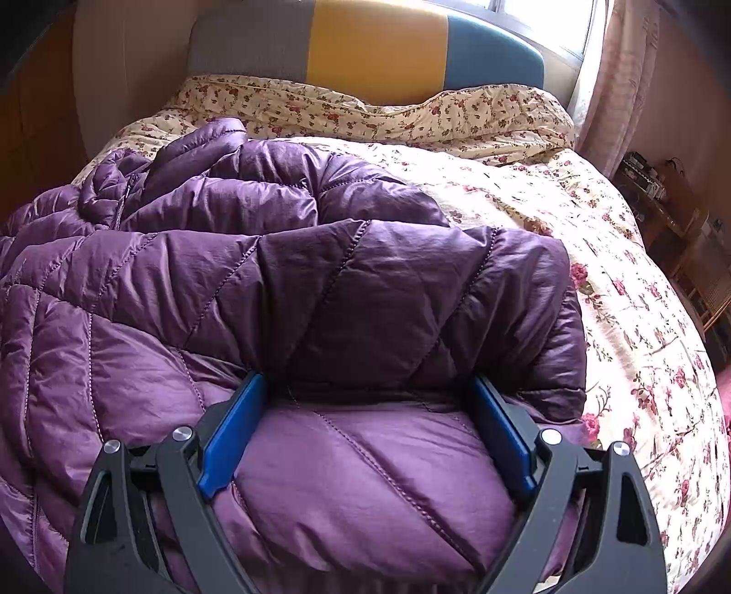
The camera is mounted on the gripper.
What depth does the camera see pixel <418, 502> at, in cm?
Roughly 6.3 centimetres.
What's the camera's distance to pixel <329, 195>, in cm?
It's about 14.0 centimetres away.
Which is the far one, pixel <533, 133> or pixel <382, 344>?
Pixel <533, 133> lies farther out.
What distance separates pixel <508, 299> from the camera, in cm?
Roughly 9.5 centimetres from the viewpoint.
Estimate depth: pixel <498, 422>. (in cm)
Around 7.8 centimetres.
